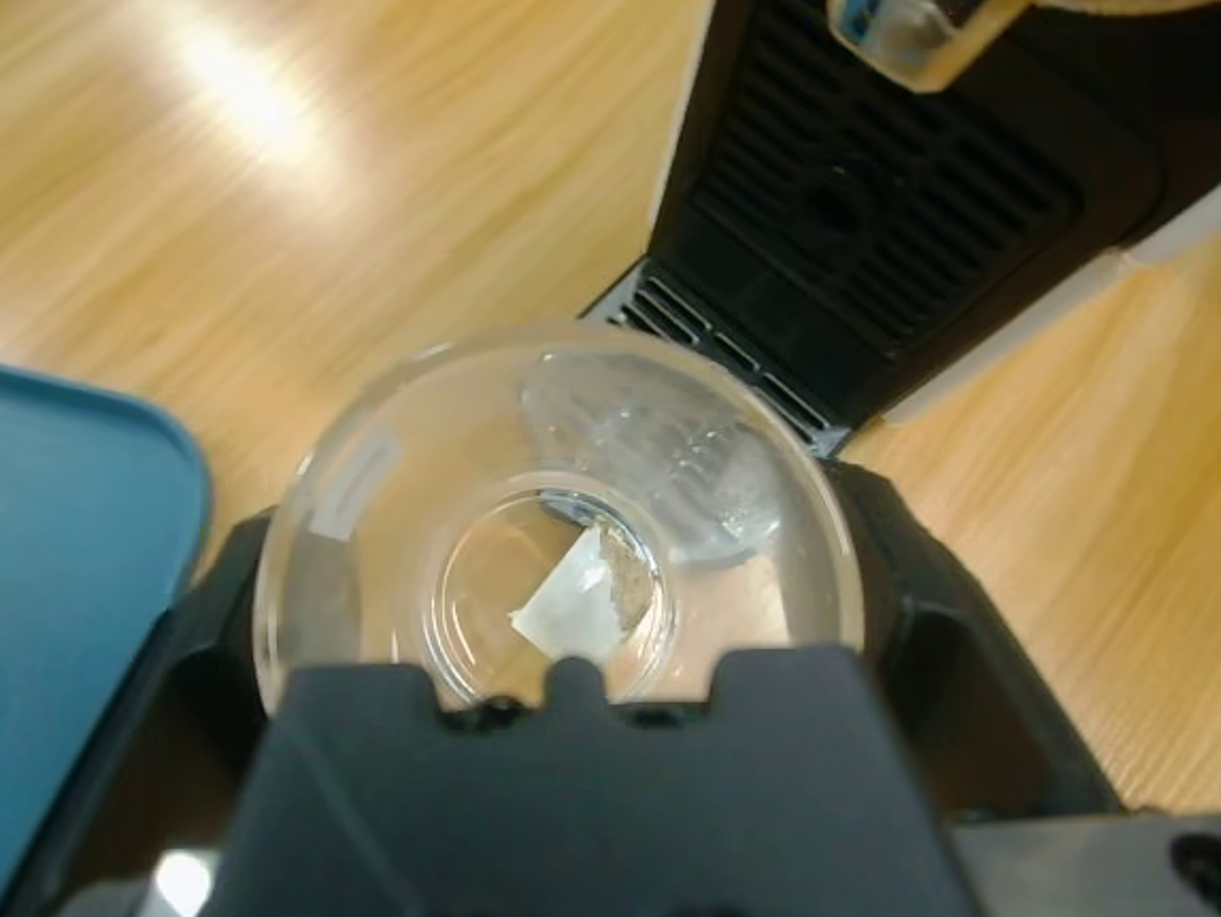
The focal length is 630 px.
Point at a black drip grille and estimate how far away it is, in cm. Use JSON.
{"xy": [888, 198], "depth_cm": 12.5}
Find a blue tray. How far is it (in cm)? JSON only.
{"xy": [37, 507], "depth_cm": 19.2}
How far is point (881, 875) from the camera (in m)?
0.042
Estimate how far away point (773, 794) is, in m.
0.047
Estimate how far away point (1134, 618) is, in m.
0.202
